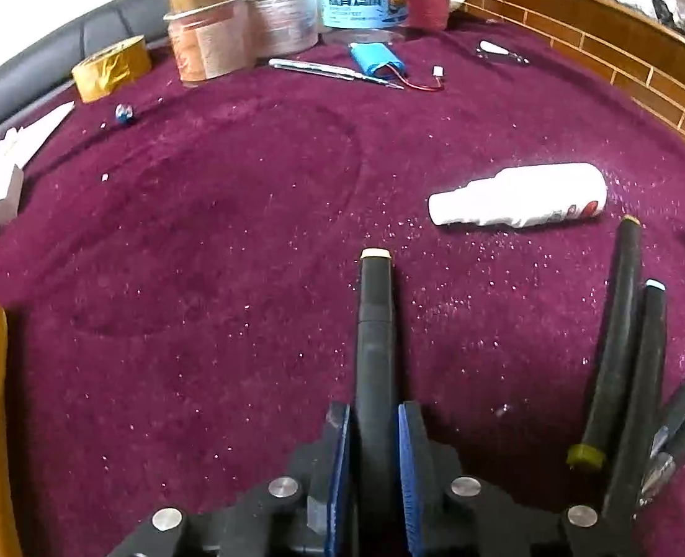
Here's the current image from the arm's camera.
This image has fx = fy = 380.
**Tell me the distance from the viewpoint to the black marker at 373,355. A rough figure will do.**
13 cm.

**Checking: how far is the point at 514,349 from my camera right now? A rough figure will do.**
14 cm.

**What's the distance from my viewpoint to the point at 254,103? A rough figure will do.**
29 cm.

**How much distance separates the camera from the point at 225,77? A rough figure will do.**
33 cm.

**Would the point at 218,66 be farther from the viewpoint than the point at 142,209? Write 1 for yes and 0 for no.**
1

